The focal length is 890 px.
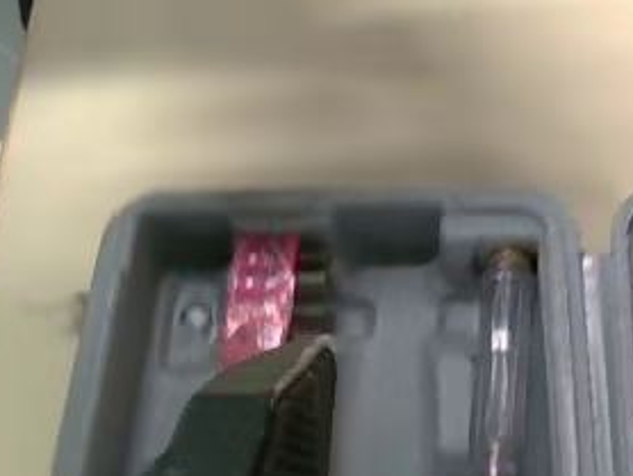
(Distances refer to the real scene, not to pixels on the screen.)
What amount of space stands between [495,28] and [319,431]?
20.8 cm

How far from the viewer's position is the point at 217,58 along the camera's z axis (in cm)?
29.2

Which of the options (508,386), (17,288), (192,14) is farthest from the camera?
(192,14)

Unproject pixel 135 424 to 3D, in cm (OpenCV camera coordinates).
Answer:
(-4.4, 4.6, 22.5)

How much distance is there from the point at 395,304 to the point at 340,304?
0.046 ft

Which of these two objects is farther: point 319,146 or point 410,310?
point 319,146

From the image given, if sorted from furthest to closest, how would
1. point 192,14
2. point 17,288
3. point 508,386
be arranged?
1. point 192,14
2. point 17,288
3. point 508,386

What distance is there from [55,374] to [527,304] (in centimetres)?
12.5

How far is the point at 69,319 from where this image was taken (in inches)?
9.94

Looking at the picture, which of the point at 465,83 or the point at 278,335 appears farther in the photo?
the point at 465,83

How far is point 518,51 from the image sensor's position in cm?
27.2

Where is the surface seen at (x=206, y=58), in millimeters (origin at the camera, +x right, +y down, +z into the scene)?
(-34, -56, 293)

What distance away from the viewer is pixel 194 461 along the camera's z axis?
0.233 ft

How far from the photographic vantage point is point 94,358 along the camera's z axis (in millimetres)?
226

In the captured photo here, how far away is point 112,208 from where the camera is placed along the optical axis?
26.9 centimetres

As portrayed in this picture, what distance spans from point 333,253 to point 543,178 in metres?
0.064

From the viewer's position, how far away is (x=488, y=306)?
21.9 centimetres

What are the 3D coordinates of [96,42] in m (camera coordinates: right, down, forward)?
(-0.070, -0.063, 0.305)

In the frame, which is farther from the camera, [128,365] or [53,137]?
[53,137]

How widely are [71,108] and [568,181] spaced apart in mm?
155

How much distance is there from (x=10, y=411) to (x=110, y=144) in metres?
0.085

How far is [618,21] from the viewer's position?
272 mm

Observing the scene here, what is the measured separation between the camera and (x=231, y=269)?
23.9 cm
